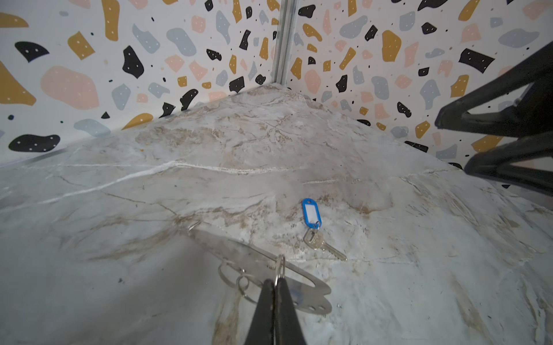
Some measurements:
What depth would a depth sensor at the camera report for pixel (133,224)?
Options: 100.9 centimeters | 216.3 centimeters | 22.0 centimeters | 47.1 centimeters
=> 22.0 centimeters
Between pixel (338,72) and pixel (311,14), how far is it?
Options: 7.7 centimeters | 30.7 centimeters | 61.1 centimeters | 15.4 centimeters
=> 15.4 centimeters
Camera-to-pixel (404,30) range?
Options: 42.2 centimeters | 137.0 centimeters | 92.5 centimeters | 62.4 centimeters
=> 42.2 centimeters
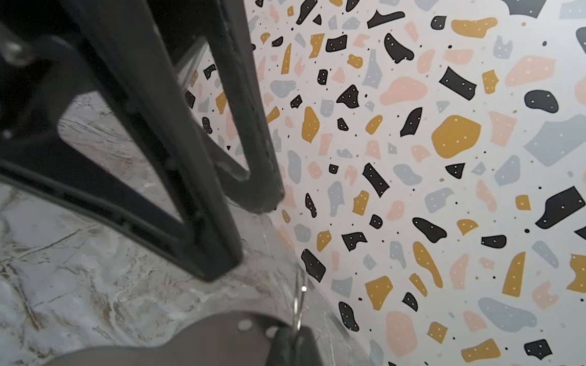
What depth would a depth sensor at the camera report for pixel (537,134)?
Options: 24.9 centimeters | 77.9 centimeters | 14.1 centimeters | 44.0 centimeters
=> 44.0 centimeters
Between pixel (558,134) and pixel (537,134), how far is it?
Options: 4.2 centimeters | 2.2 centimeters
=> 2.2 centimeters
Camera-to-pixel (495,58) range?
Options: 27.0 centimeters | 15.8 centimeters | 46.2 centimeters
=> 46.2 centimeters
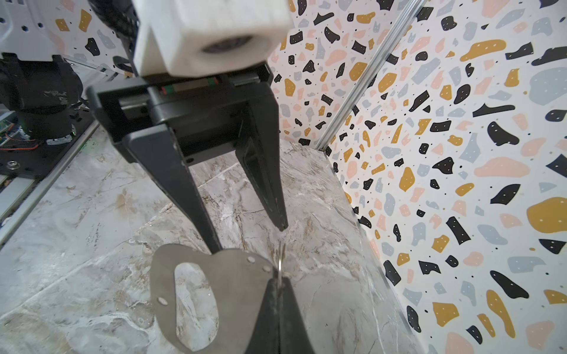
What depth would a depth sensor at the camera report for pixel (275,119)?
Options: 12.7 centimeters | 8.3 centimeters
=> 12.7 centimeters
Between pixel (275,119) and pixel (434,313), how far is it?
Options: 32.6 centimeters | 57.6 centimeters
=> 57.6 centimeters
Camera-to-pixel (85,35) range?
Options: 38.1 centimeters | 54.2 centimeters
=> 54.2 centimeters
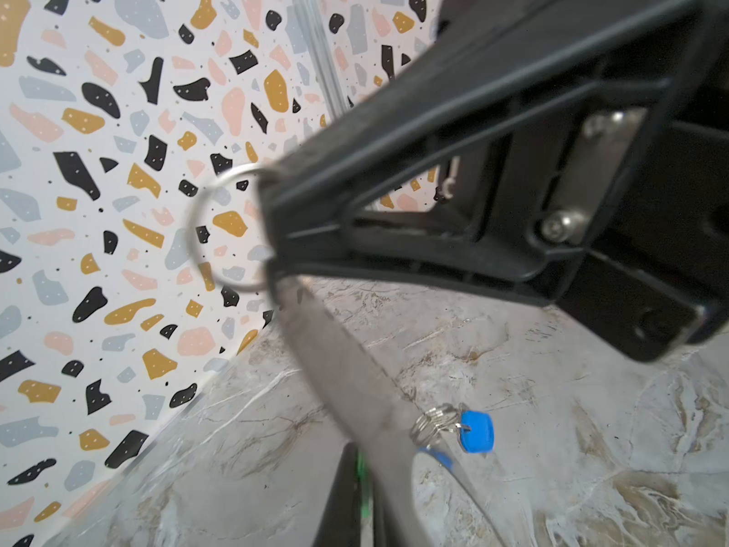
What depth would a depth sensor at the camera report for pixel (566,359)?
Options: 20.3 centimeters | 11.2 centimeters | 36.9 centimeters | 6.1 centimeters
=> 36.9 centimeters
Between pixel (509,272) and pixel (674,271), how far is it?
Options: 2.1 centimeters | 3.5 centimeters
=> 3.5 centimeters
Camera-to-pixel (659,501) range?
Options: 53.9 centimeters | 25.2 centimeters | 17.2 centimeters | 36.8 centimeters
=> 25.2 centimeters
